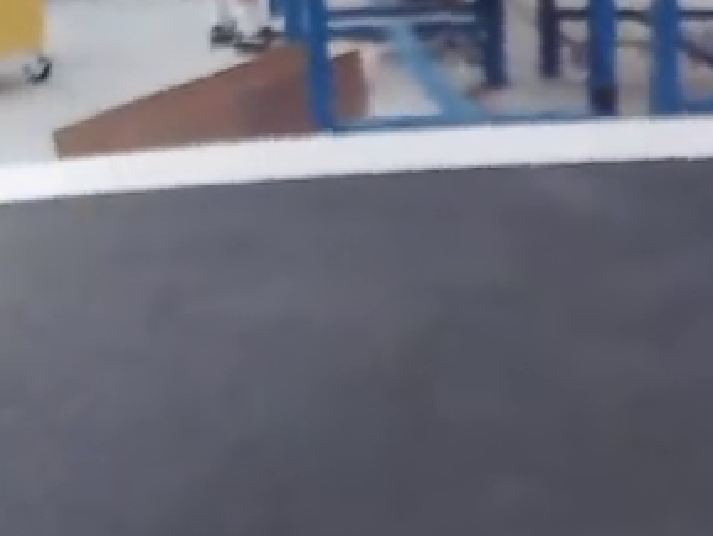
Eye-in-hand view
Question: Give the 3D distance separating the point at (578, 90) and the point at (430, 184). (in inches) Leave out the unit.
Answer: 120.9

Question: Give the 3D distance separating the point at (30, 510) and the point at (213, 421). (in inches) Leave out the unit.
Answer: 4.2

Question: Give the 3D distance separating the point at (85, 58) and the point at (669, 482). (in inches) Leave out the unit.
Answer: 177.8

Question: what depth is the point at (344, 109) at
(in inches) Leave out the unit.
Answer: 123.9

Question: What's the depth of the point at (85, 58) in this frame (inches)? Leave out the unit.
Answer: 190.0

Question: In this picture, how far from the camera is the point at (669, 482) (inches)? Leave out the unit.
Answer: 21.4

